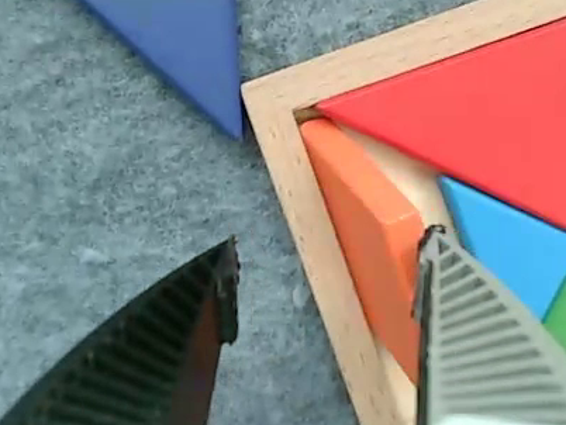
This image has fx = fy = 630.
depth to the dark blue triangle near <166, 6> - 137 mm
the spot at pixel <378, 268> ↔ the dark blue triangle near <166, 6> distance - 72 mm
the spot at pixel <324, 213> to the spot at pixel <65, 379> dist - 70 mm
nearest pick (the spot at pixel <104, 337>, the spot at pixel <378, 268>) - the spot at pixel <104, 337>
more distant: the spot at pixel <65, 379> or the spot at pixel <324, 213> - the spot at pixel <324, 213>
